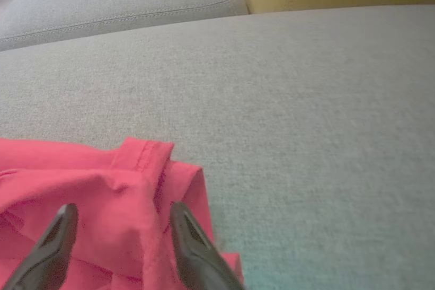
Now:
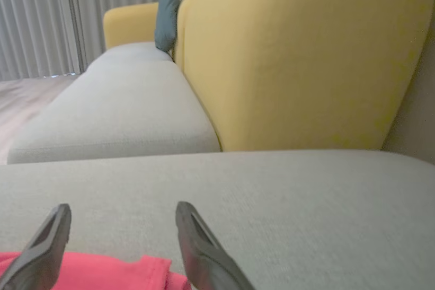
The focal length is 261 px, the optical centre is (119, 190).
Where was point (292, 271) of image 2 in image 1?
[364, 157]
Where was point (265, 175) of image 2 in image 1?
[320, 32]
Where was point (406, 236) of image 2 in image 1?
out of view
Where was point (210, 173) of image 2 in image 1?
[239, 34]
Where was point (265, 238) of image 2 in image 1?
[322, 112]
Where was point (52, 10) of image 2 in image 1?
out of view
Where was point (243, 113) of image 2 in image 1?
out of view
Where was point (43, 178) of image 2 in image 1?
[11, 62]
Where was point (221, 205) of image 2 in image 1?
[254, 72]
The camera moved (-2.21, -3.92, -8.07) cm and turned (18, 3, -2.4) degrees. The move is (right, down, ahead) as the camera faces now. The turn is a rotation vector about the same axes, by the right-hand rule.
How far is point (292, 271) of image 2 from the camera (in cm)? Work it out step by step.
Match in image 1: (364, 157)
Lens distortion: too large to triangulate
Estimated depth ≈ 22.9 cm
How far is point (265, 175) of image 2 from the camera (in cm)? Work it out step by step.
Match in image 1: (320, 32)
Lens distortion: too large to triangulate
Estimated depth ≈ 36.3 cm
